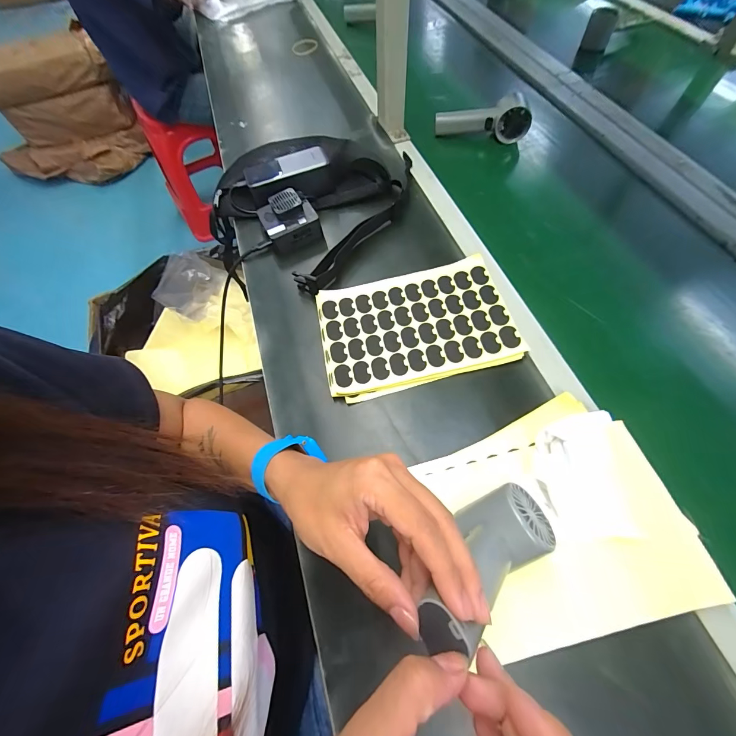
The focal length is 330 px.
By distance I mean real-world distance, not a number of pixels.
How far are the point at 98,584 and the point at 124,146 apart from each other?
2550 mm

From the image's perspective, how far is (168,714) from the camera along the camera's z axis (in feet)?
0.550

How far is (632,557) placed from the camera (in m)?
0.274

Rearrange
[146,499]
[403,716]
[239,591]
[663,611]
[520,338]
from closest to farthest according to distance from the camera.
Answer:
[403,716]
[146,499]
[239,591]
[663,611]
[520,338]

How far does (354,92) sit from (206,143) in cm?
134.5

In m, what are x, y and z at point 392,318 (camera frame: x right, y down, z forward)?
(0.031, -0.063, 0.422)

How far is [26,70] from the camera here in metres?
1.654

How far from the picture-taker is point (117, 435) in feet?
0.630

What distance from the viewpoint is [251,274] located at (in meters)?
0.503

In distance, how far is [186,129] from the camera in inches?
49.53

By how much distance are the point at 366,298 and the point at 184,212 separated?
1.601m

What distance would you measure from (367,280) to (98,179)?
7.492ft

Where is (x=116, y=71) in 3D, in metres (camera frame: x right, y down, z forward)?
(-0.845, -0.996, 1.121)

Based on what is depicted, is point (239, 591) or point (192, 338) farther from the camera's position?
point (192, 338)

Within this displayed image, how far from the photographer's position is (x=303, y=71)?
2.732ft

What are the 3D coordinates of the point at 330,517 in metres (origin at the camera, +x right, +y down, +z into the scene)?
(-0.021, 0.086, 0.191)

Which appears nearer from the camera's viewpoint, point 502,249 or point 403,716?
point 403,716

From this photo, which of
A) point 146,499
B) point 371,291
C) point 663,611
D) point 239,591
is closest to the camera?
point 146,499

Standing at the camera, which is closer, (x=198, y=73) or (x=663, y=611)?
(x=663, y=611)

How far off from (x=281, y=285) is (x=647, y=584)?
1.668 feet

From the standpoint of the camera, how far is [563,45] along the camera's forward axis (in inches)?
40.63

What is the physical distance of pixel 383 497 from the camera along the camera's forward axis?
0.180 m

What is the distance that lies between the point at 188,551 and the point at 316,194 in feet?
1.717
